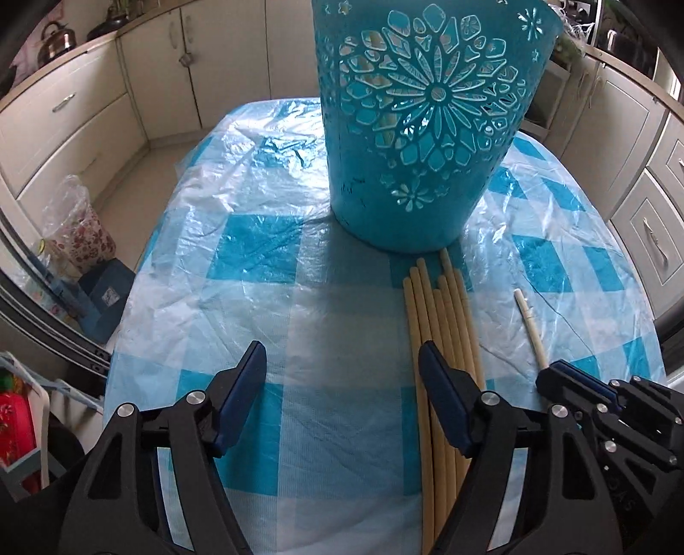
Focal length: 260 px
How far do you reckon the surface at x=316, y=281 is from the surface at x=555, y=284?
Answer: About 0.200m
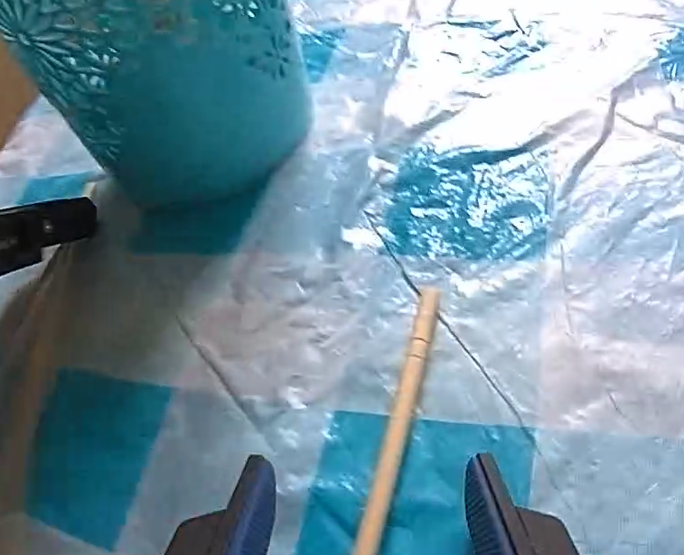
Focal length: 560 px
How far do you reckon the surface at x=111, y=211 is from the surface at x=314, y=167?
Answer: About 0.097m
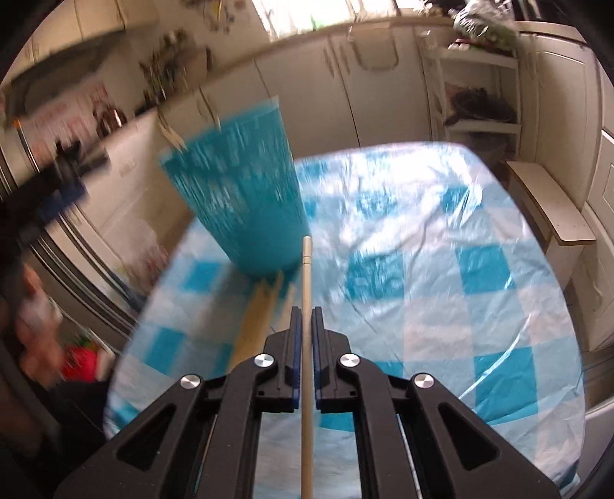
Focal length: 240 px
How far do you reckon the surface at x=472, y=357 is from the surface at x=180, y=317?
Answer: About 0.299m
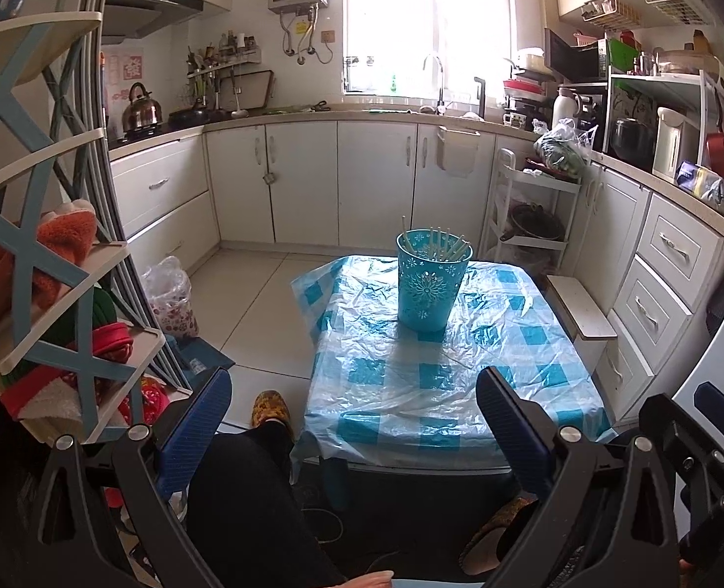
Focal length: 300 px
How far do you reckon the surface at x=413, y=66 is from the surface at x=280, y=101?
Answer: About 0.925m
